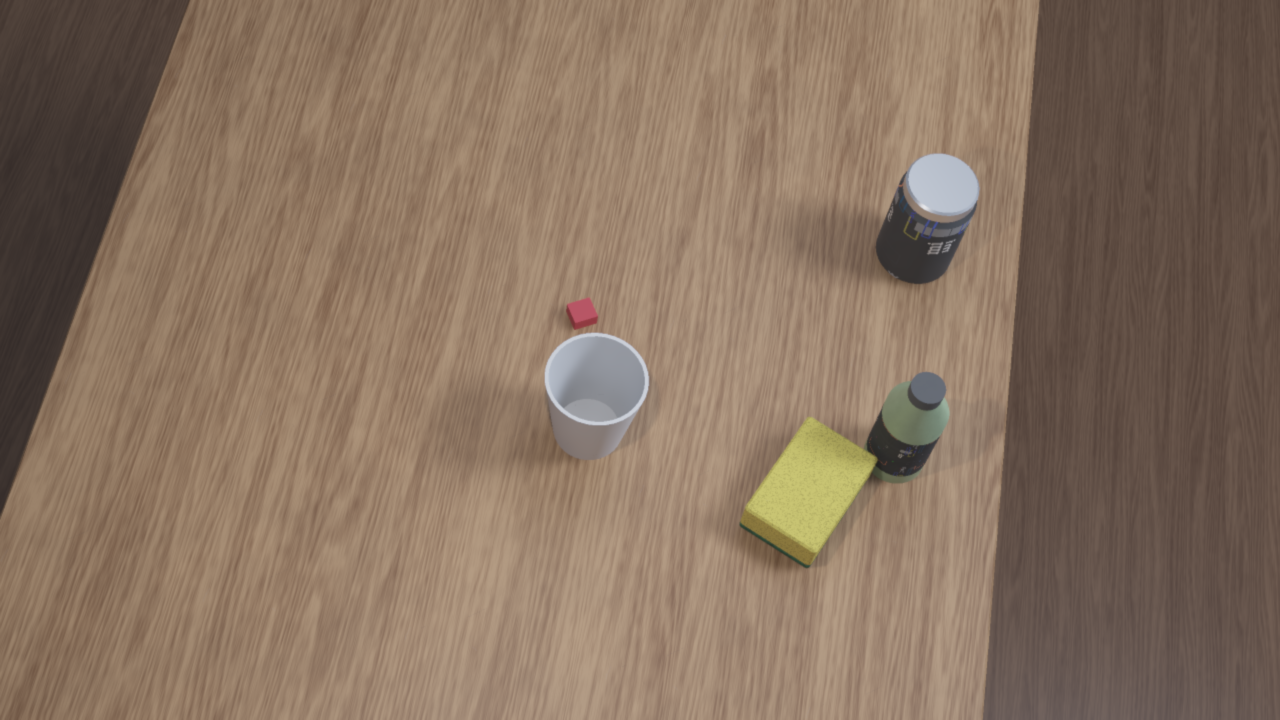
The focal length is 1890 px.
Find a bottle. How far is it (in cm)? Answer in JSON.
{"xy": [908, 428], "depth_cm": 159.0}
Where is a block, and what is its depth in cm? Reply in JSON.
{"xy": [582, 313], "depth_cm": 170.6}
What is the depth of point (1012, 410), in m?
2.791
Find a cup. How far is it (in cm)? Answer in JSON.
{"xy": [594, 393], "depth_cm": 166.9}
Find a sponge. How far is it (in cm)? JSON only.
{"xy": [807, 492], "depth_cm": 161.7}
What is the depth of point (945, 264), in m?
1.752
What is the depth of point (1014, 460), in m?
2.751
